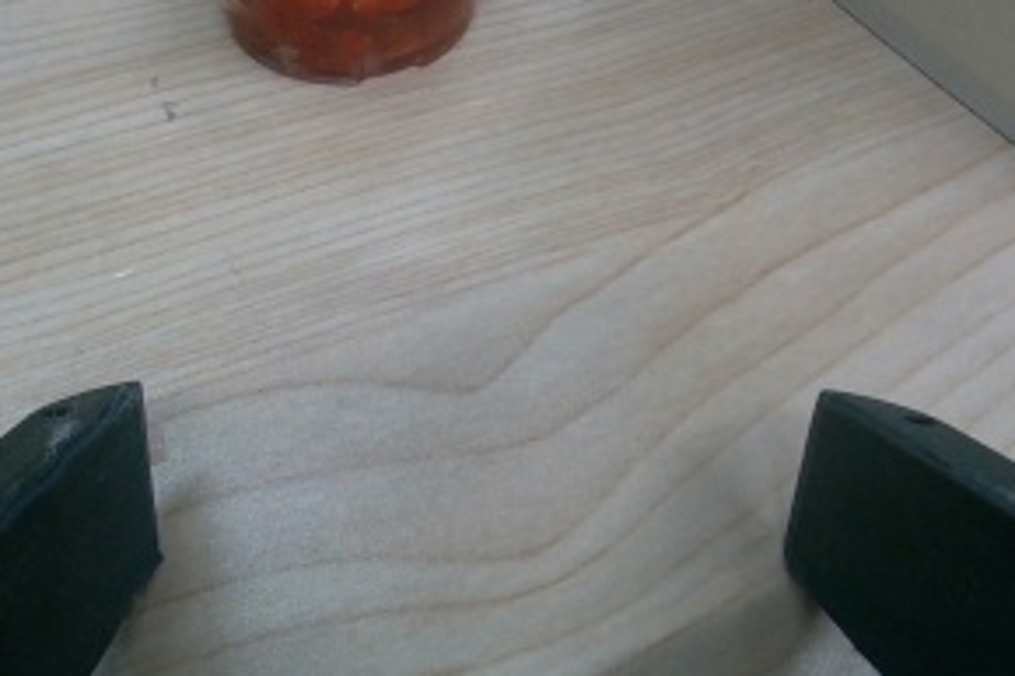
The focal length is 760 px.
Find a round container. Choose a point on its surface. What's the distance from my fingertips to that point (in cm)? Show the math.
Where the fingertips would meet: pixel (467, 453), depth ≈ 11.4 cm
Round container: pixel (327, 29), depth ≈ 12.7 cm
Ahead = object depth − fingertip depth = 12.7 − 11.4 = 1.3 cm
Right of the fingertips ≈ -2.2 cm
Down from the fingertips ≈ -7.0 cm
Total distance = √(ahead² + right² + down²) = √(1.3² + (-2.2)² + (-7.0)²) = 7.5 cm
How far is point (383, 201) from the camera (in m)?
0.126
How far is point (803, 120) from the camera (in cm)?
13.4
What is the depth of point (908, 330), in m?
0.116
